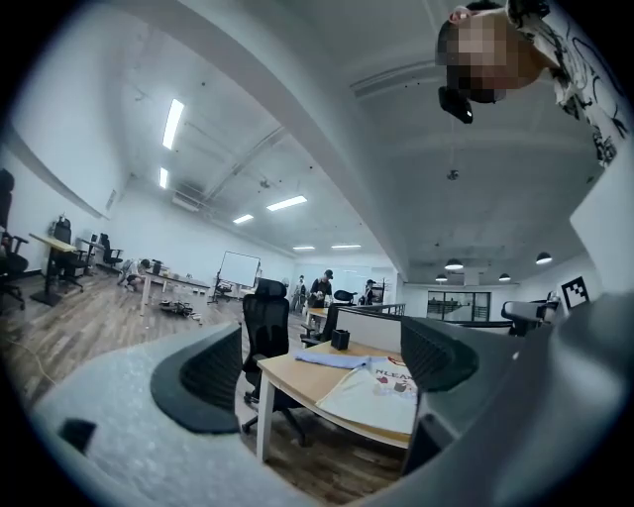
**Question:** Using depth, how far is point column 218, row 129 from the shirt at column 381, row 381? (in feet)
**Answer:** 12.4 ft

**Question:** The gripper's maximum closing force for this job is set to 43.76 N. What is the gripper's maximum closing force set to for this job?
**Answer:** The maximum closing force is set to 43.76 N.

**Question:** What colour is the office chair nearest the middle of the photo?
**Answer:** The office chair is black.

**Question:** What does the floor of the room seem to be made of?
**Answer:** The floor seems to be made of wood or wood-look planks.

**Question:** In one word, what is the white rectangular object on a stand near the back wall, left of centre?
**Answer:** Whiteboard

